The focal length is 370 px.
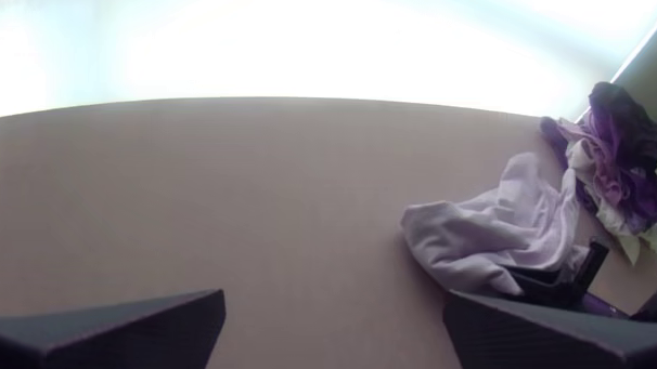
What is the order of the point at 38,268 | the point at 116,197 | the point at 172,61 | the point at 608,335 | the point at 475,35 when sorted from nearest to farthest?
the point at 608,335 → the point at 38,268 → the point at 116,197 → the point at 172,61 → the point at 475,35

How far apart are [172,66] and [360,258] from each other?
1.344ft

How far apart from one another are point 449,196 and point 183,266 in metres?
0.34

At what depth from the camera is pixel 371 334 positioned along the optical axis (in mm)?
324

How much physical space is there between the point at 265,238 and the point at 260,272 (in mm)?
36

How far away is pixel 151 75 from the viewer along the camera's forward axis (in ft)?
1.73

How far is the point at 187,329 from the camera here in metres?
0.08

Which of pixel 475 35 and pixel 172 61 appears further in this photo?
pixel 475 35

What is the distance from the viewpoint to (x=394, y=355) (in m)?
0.32

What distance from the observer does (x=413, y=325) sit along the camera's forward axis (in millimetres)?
343

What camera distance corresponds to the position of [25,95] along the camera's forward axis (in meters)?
0.44

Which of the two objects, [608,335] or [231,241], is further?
[231,241]

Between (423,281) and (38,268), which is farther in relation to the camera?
(423,281)

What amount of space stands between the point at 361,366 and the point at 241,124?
0.30m

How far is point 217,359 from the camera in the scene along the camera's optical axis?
268mm

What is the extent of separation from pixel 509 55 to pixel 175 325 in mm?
871

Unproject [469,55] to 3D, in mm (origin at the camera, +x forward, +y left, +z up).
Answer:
(719, -297, 276)

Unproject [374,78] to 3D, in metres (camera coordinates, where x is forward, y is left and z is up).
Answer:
(0.696, -0.088, 0.205)

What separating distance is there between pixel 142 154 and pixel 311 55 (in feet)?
1.15

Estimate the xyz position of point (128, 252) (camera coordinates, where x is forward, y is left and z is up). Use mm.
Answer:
(297, 179, -59)

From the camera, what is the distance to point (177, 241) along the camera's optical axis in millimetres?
320

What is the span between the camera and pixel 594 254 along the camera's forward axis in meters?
0.31

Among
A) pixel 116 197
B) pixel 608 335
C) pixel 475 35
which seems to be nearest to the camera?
pixel 608 335
